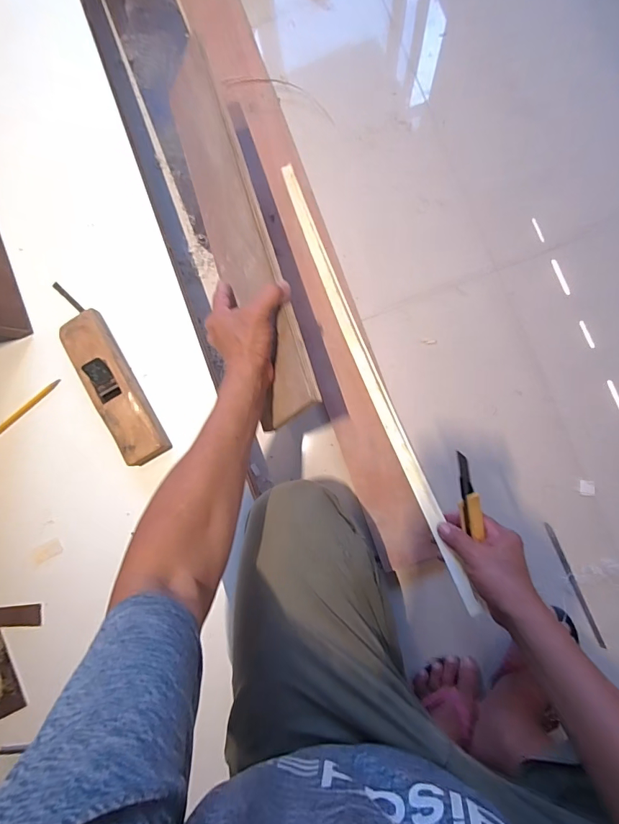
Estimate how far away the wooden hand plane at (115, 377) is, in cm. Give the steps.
Opposite edges: (75, 316), (152, 460)
Physical size ≈ 23.8 cm
Apparent size = sqrt((152 - 75)^2 + (460 - 316)^2) = 163 px
Focal length ≈ 420 px
Distance from the camera = focal length * physical size / apparent size = 420 * 23.8 / 163 = 61.3 cm
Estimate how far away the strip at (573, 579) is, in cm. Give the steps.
Opposite edges: (546, 522), (603, 648)
Physical size ≈ 21.8 cm
Apparent size = sqrt((603 - 546)^2 + (648 - 522)^2) = 138 px
Distance from the camera = focal length * physical size / apparent size = 420 * 21.8 / 138 = 66.3 cm
